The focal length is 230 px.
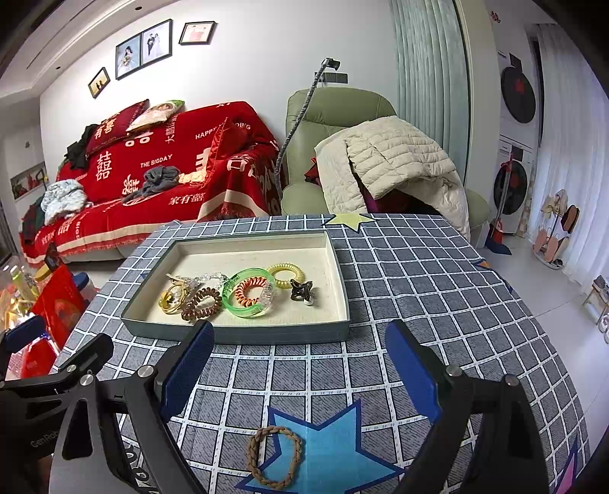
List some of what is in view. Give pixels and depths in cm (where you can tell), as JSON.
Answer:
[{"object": "table", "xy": [437, 288], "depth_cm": 30.7}, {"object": "tray", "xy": [243, 334], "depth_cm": 23.9}, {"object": "braided band", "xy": [274, 456]}]

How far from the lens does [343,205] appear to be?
714 mm

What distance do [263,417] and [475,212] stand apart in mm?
1037

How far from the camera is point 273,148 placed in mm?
1504

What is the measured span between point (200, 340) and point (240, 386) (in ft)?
0.50

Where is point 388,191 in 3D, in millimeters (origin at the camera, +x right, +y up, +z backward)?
(280, 212, -665)

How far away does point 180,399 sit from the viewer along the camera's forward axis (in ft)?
0.21

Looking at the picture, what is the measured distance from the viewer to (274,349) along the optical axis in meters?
0.25

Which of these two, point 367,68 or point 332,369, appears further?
point 367,68

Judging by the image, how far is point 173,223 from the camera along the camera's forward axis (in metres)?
0.58

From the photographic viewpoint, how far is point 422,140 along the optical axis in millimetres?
706

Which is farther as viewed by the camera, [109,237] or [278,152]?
[278,152]

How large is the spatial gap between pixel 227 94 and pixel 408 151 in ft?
5.06

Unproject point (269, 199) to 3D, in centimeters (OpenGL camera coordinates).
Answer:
(-13.3, 28.4, -106.9)

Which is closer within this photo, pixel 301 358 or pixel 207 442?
pixel 207 442

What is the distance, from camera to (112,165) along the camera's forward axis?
141.0 cm

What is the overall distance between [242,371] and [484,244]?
75.44 inches

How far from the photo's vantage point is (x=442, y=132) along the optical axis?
101.9cm
